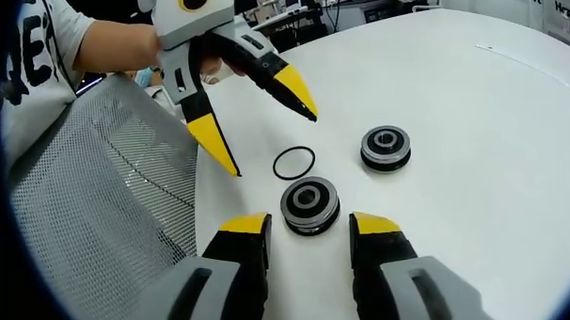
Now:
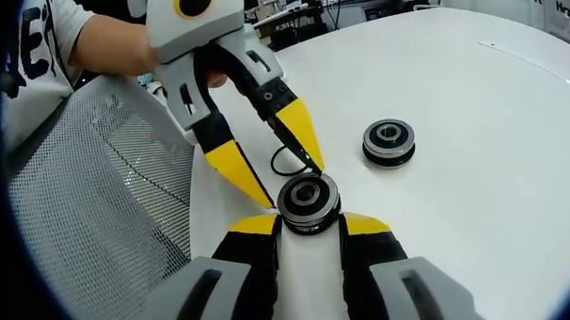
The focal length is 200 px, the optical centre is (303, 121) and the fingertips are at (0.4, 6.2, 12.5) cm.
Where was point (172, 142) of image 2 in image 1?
[175, 144]
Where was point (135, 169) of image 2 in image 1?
[139, 172]
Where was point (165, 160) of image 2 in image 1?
[167, 161]
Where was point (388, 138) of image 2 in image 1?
[385, 145]
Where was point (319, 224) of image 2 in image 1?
[319, 225]
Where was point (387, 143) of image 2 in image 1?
[384, 149]
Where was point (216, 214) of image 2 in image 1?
[223, 216]
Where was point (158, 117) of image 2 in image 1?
[159, 118]
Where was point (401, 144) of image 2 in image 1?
[397, 150]
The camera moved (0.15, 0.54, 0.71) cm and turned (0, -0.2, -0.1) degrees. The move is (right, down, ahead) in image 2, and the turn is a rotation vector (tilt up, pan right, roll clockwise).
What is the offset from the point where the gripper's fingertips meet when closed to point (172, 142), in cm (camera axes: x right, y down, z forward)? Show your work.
Same point in image 1: (175, 144)
Lens distortion: too large to triangulate
Depth by eye ≈ 24.1 cm
Right of the camera ≈ -18.8 cm
Down from the camera ≈ 3.0 cm
From the fingertips = (right, down, depth) − fingertips = (-18.8, 3.0, 24.1) − (0.4, 6.2, 12.5) = (-19.2, -3.2, 11.6) cm
Between the fingers? no
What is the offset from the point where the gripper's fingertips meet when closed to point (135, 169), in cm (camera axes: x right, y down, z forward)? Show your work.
Same point in image 1: (139, 172)
Lens distortion: too large to triangulate
Depth by eye ≈ 16.0 cm
Right of the camera ≈ -18.8 cm
Down from the camera ≈ 5.4 cm
From the fingertips = (right, down, depth) − fingertips = (-18.8, 5.4, 16.0) − (0.4, 6.2, 12.5) = (-19.2, -0.8, 3.5) cm
Between the fingers? no
